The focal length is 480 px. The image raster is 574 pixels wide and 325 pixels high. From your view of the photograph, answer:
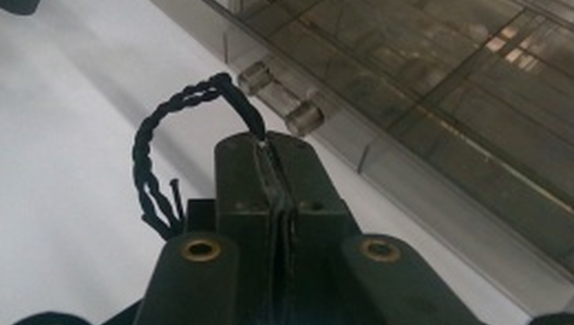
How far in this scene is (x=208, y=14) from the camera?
18.4 centimetres

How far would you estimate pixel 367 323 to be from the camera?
64 mm

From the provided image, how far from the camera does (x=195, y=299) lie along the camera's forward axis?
0.201 ft

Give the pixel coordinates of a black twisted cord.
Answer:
[142, 155]

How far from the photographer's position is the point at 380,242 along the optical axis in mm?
78

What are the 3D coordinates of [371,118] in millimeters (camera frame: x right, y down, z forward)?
(26, -14, 156)

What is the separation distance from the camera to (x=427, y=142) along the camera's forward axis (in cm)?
25.1

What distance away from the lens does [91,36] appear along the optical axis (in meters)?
0.297

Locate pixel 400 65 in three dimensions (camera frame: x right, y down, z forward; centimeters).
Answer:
(5.7, -5.0, 25.2)

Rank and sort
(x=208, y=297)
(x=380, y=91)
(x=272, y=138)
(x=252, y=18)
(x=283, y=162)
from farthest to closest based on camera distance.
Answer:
(x=252, y=18) > (x=380, y=91) > (x=272, y=138) > (x=283, y=162) > (x=208, y=297)

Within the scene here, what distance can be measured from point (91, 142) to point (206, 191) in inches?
2.82

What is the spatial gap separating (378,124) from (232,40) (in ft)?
0.220

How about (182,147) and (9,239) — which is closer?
(9,239)

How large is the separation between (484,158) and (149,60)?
0.636ft

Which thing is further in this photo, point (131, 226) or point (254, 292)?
point (131, 226)

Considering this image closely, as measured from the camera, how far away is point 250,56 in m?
0.180

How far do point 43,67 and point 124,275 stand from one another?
14.9 cm

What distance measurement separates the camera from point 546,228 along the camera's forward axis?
0.230m
